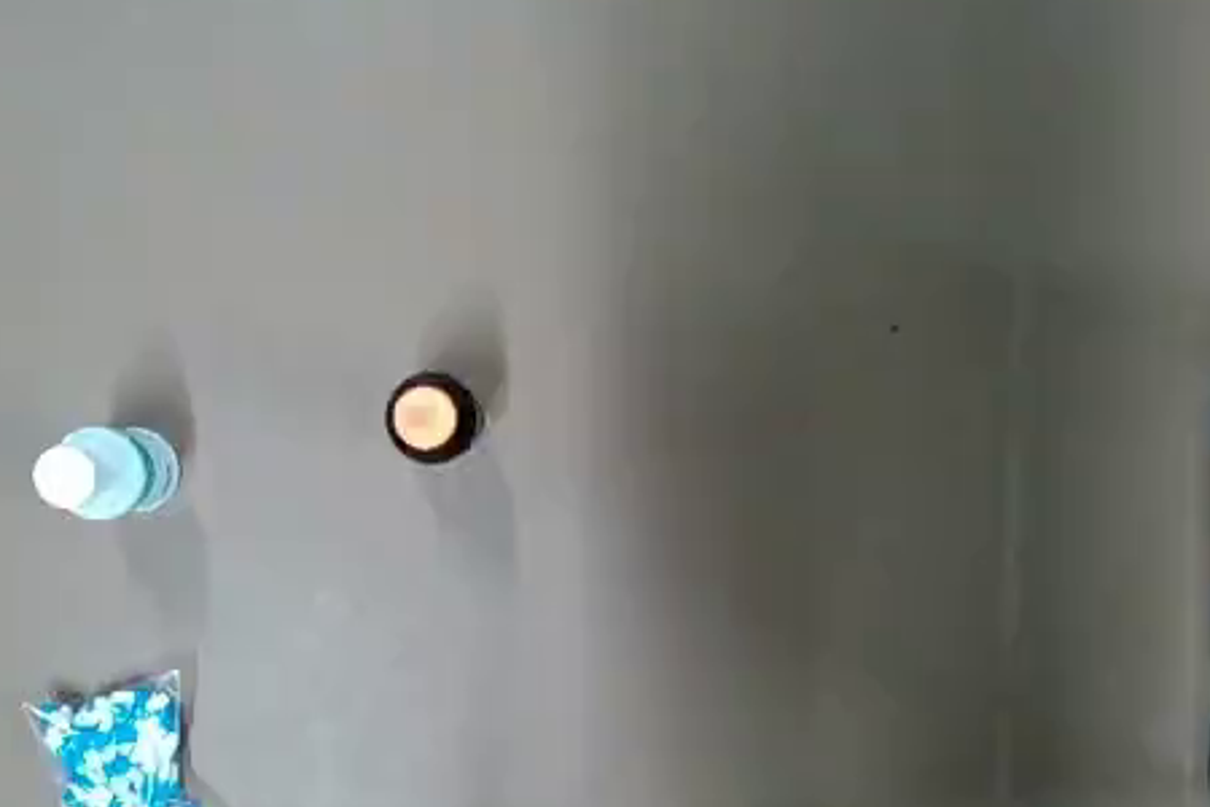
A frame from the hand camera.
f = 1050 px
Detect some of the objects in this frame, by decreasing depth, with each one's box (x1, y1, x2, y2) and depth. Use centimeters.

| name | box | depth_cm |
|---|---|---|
| small white bottle | [32, 425, 180, 522] | 49.0 |
| black cylindrical bottle | [385, 371, 484, 465] | 48.1 |

